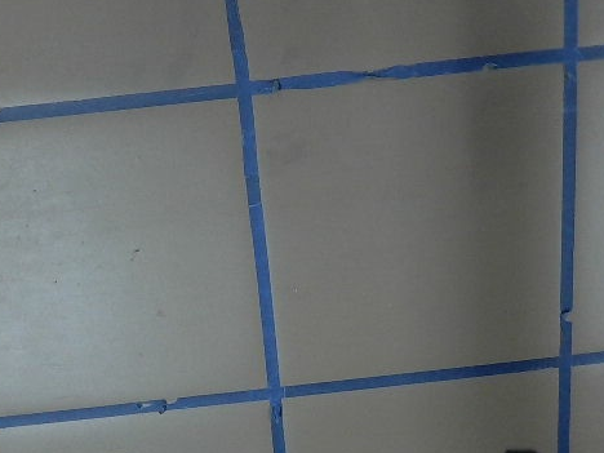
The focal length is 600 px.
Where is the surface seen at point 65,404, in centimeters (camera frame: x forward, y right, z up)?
(47.3, -19.2, -14.4)

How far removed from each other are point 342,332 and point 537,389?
172 millimetres

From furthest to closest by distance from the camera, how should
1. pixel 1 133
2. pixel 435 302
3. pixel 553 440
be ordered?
1. pixel 553 440
2. pixel 435 302
3. pixel 1 133

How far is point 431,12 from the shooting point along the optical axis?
1.424 feet

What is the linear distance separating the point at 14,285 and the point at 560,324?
43.2cm

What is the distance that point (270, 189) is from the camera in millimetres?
450

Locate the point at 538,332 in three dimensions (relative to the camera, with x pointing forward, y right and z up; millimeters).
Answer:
(491, 191, -86)

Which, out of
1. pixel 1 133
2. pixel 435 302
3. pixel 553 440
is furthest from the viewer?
pixel 553 440

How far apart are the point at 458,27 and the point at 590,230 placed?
7.34 inches

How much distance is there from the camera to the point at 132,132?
43.4 centimetres

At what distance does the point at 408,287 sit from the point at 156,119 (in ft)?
0.755

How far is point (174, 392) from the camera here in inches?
18.82

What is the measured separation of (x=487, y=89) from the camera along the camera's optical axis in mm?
448

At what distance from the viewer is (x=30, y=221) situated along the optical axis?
1.447ft

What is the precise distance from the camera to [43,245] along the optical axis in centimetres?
44.6

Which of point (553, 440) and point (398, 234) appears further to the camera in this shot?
point (553, 440)

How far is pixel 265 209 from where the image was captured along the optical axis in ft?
1.487

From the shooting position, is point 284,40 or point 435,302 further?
point 435,302

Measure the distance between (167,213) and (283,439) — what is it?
0.693 ft

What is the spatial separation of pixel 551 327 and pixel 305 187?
0.756 ft

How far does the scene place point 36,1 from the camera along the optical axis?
1.349 feet

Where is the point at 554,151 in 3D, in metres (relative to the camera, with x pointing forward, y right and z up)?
(0.461, 0.188, 0.056)
